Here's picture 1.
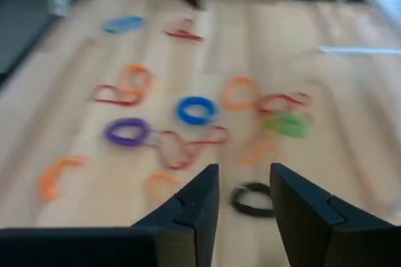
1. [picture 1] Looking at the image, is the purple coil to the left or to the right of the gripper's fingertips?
left
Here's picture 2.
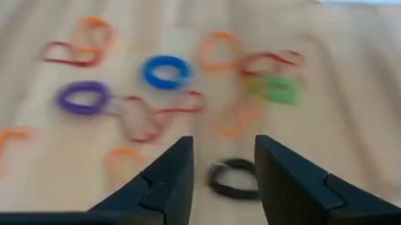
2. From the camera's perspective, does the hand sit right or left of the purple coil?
right
